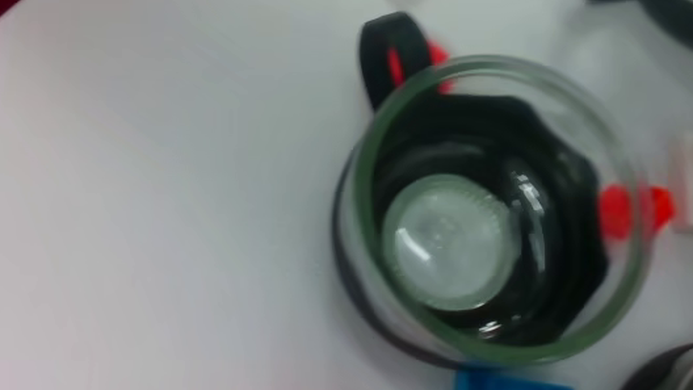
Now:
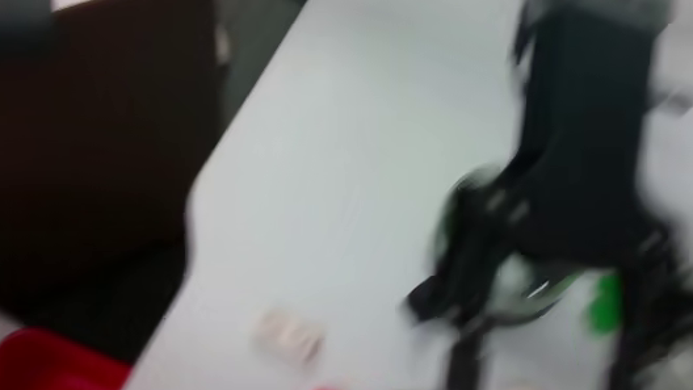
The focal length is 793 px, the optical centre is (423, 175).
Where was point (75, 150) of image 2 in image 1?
out of view
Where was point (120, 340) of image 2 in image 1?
hidden
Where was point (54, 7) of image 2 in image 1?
out of view
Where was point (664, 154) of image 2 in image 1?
out of view
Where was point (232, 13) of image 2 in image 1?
out of view
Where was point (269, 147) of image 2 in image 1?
out of view
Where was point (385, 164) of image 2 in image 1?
out of view
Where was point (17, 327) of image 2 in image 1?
out of view
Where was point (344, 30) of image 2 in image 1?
out of view
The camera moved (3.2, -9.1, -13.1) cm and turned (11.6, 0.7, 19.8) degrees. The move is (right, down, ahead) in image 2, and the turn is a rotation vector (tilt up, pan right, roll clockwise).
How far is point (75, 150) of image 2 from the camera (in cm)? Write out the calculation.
In image 1: out of view, so can't triangulate
Depth by eye ≈ 86.8 cm
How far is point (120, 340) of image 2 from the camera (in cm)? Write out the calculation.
In image 1: hidden, so can't triangulate
Depth by eye ≈ 108.5 cm
